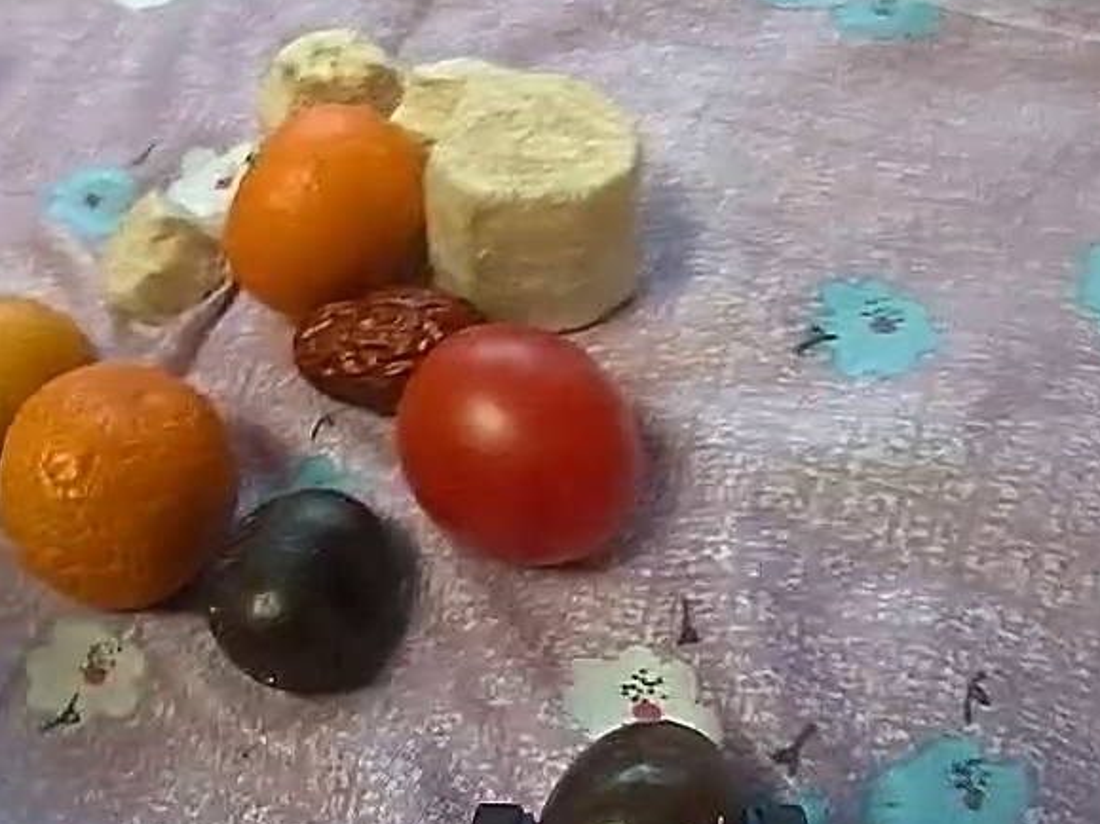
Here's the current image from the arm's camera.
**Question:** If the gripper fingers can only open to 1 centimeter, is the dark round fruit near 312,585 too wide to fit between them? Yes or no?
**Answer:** yes

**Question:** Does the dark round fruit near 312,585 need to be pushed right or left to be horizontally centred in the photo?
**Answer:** right

